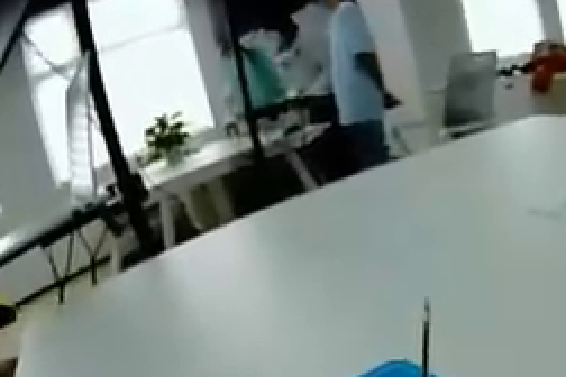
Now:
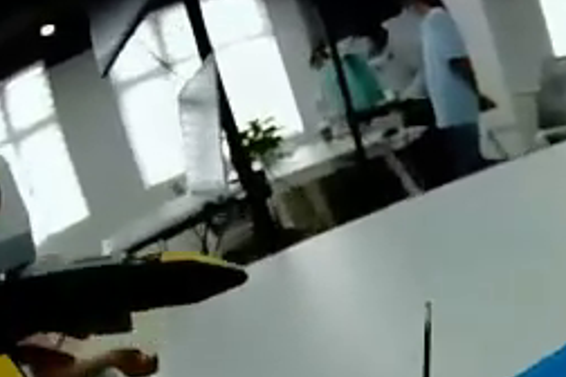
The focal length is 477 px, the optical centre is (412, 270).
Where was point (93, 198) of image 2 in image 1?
[4, 194]
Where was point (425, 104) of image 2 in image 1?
[329, 101]
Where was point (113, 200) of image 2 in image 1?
[24, 196]
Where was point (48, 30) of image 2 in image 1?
out of view
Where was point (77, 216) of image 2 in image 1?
out of view
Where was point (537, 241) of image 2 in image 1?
[383, 254]
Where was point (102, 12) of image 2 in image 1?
out of view
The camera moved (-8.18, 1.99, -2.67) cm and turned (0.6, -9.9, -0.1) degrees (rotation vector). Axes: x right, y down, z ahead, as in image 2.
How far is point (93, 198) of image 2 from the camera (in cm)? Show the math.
In image 1: (4, 194)
Lens distortion: too large to triangulate
Estimated depth ≈ 345.4 cm
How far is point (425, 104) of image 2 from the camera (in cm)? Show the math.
In image 1: (329, 101)
Lens distortion: too large to triangulate
Estimated depth ≈ 227.6 cm
